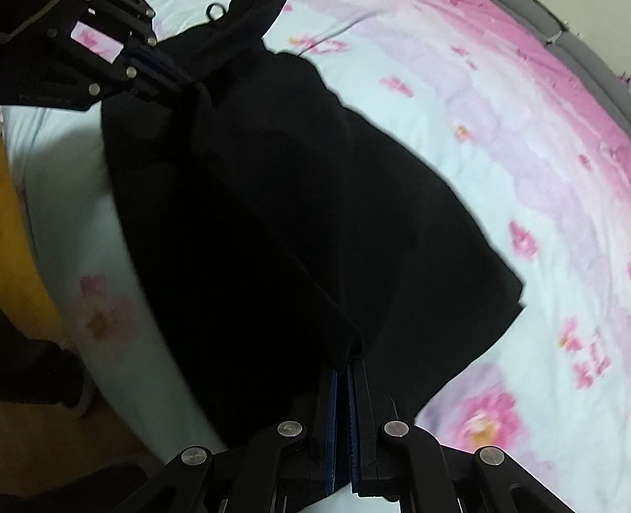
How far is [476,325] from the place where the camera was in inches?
9.30

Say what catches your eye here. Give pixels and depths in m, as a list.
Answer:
- pants (286, 218): 0.207 m

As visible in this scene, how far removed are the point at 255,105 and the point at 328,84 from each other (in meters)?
0.139

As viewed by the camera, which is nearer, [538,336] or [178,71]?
[178,71]

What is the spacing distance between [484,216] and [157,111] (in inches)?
14.08

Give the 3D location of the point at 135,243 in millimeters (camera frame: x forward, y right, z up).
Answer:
(191, -127, 11)

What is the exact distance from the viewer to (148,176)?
20.7 centimetres

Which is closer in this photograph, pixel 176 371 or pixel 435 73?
pixel 176 371

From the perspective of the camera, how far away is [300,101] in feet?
0.879

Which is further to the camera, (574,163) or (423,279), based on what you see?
(574,163)

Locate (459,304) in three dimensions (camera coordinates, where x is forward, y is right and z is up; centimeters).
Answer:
(23.6, 11.9, -3.9)

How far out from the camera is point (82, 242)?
188 millimetres

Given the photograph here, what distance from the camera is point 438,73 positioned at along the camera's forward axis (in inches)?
17.49

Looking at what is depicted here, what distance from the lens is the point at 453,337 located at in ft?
0.740

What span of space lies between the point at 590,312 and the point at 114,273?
1.812ft

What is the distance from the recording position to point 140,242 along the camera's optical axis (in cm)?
19.2

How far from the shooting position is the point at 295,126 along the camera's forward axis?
0.816ft

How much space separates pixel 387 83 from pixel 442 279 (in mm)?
300
